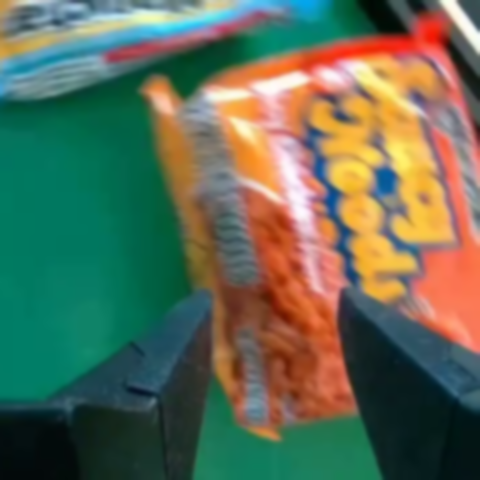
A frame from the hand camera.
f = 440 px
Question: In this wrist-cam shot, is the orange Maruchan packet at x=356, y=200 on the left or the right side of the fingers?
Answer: right

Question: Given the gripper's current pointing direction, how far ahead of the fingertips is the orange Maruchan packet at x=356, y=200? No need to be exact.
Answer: 4cm

